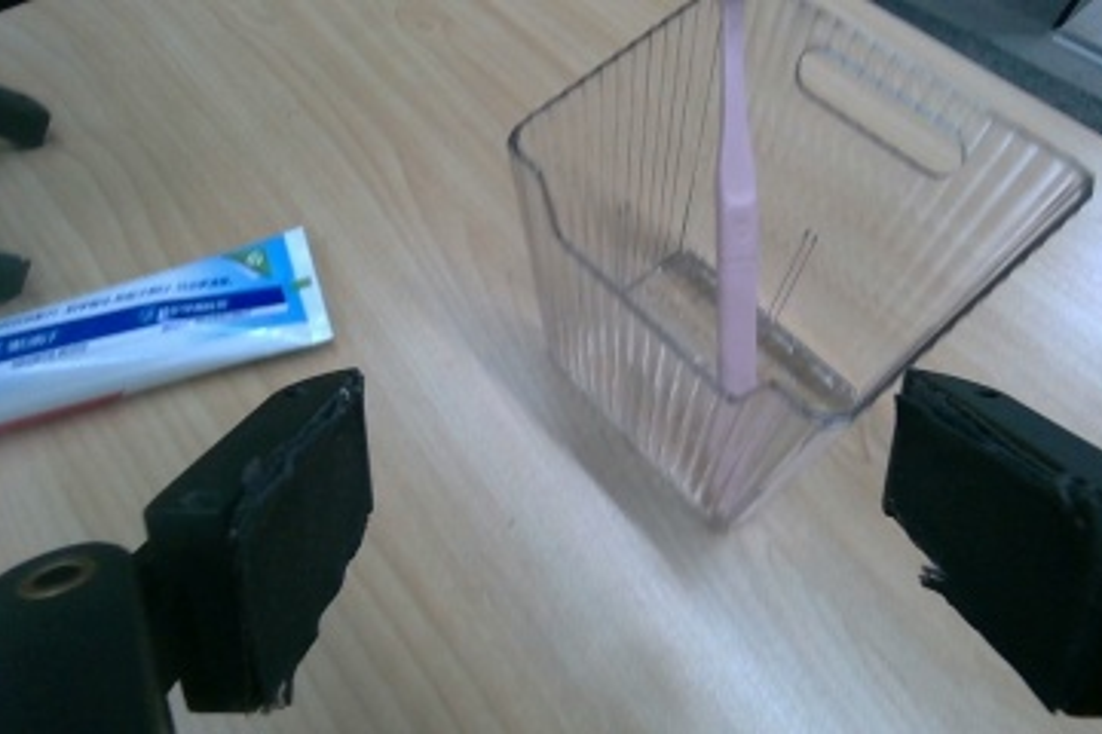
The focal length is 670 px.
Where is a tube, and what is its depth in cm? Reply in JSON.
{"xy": [221, 313], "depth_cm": 25.3}
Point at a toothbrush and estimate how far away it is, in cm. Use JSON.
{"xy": [736, 175], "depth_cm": 19.5}
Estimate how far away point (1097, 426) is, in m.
0.243
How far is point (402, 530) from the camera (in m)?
0.229
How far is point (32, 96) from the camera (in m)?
0.309
